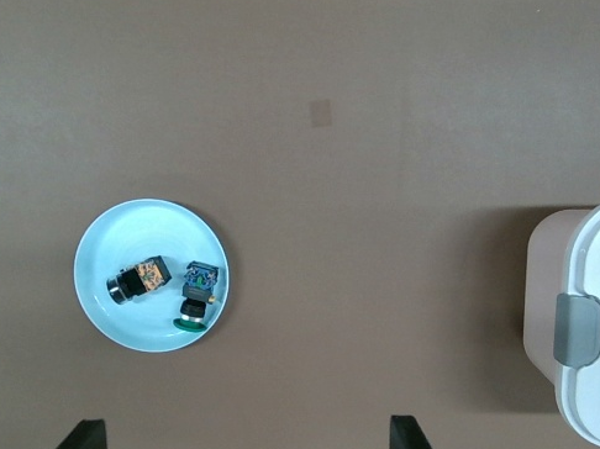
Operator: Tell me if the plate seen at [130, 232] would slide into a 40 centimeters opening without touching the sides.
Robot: Yep.
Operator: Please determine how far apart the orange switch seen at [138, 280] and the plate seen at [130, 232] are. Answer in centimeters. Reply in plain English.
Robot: That's roughly 6.1 centimeters.
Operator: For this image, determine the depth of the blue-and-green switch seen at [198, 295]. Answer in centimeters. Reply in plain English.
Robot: I'd say 55.4 centimeters.
